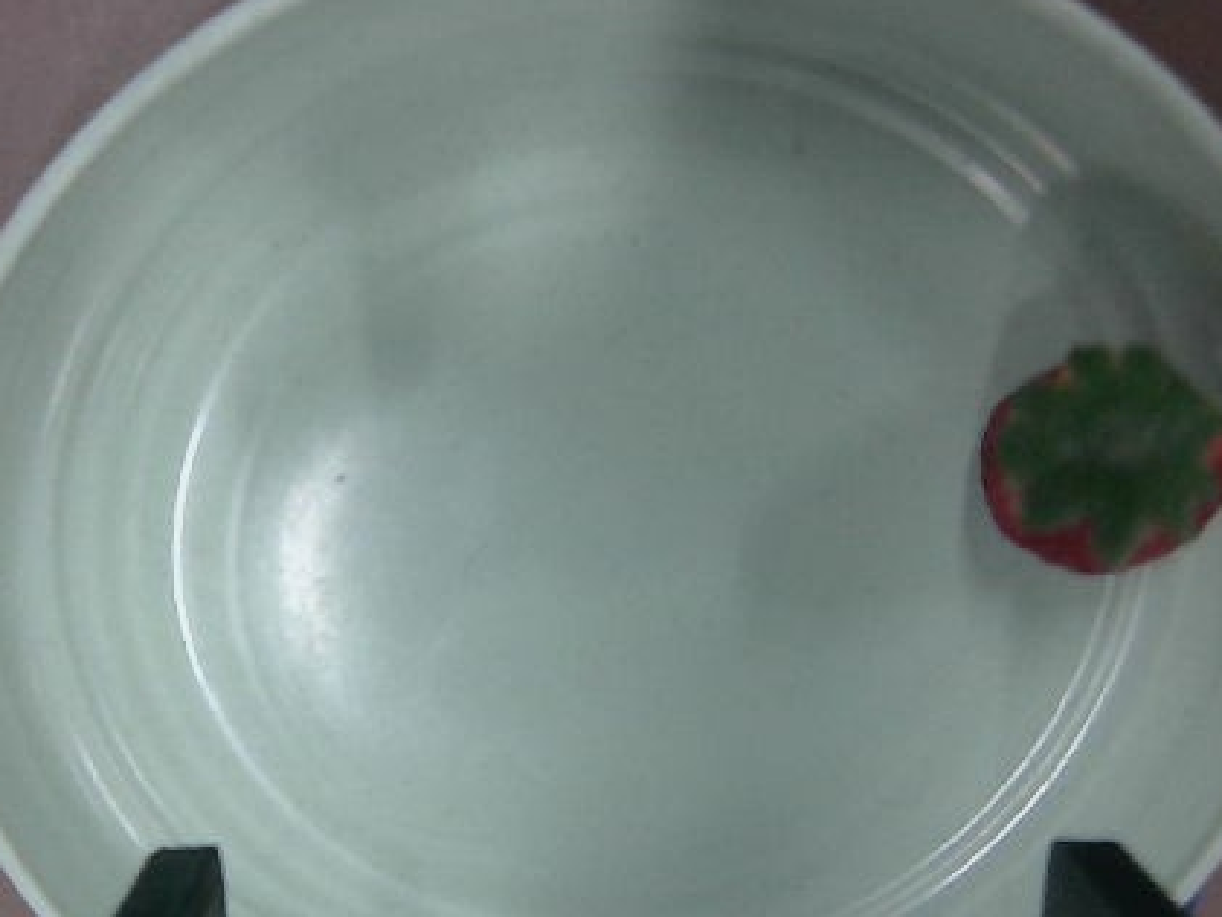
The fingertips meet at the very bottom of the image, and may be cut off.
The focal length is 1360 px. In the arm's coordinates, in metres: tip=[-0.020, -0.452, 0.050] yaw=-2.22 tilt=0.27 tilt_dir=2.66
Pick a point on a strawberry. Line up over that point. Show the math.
Strawberry: pixel (1107, 454)
Where the gripper would land: (597, 627)
Gap right in the image ~ 0.067 m
Gap up in the image ~ 0.034 m
Image right, in the arm's axes = (cos(yaw), sin(yaw)) = (cos(-2.22), sin(-2.22)) = (-0.605, -0.797)
Image up, in the arm's axes = (-sin(yaw), cos(yaw)) = (0.797, -0.605)
Move = gap right * image right + gap up * image up = 0.067 * (-0.605, -0.797) + 0.034 * (0.797, -0.605) = (-0.013, -0.074) m
Target = tip + move = (-0.020, -0.452) + (-0.013, -0.074) = (-0.033, -0.526) m
Length of the move = sqrt((-0.013)**2 + (-0.074)**2) = 0.075 m
Lined up before moving (within 0.02 m)? 0.075 >= 0.02, so no
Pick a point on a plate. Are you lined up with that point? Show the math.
Plate: pixel (448, 517)
Where the gripper would land: (597, 627)
Gap right in the image ~ -0.022 m
Gap up in the image ~ 0.020 m
Image right, in the arm's axes = (cos(yaw), sin(yaw)) = (cos(-2.22), sin(-2.22)) = (-0.605, -0.797)
Image up, in the arm's axes = (-sin(yaw), cos(yaw)) = (0.797, -0.605)
Move = gap right * image right + gap up * image up = -0.022 * (-0.605, -0.797) + 0.020 * (0.797, -0.605) = (0.029, 0.005) m
Target = tip + move = (-0.020, -0.452) + (0.029, 0.005) = (0.009, -0.447) m
Length of the move = sqrt(0.029**2 + 0.005**2) = 0.029 m
Lined up (within 0.02 m)? 0.029 >= 0.02, so no
